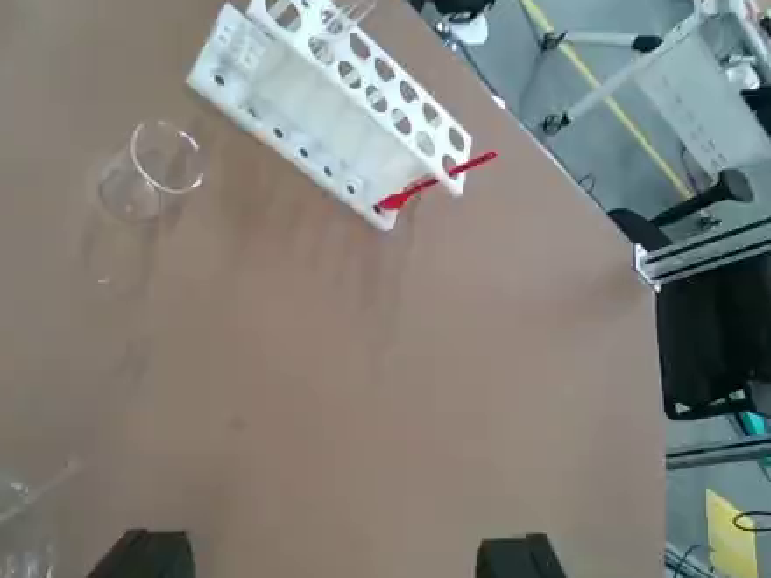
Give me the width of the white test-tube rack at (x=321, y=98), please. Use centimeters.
roughly 11.8 centimeters
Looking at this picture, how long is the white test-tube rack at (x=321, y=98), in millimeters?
roughly 213 millimeters
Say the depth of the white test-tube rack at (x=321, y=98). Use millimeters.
roughly 527 millimeters
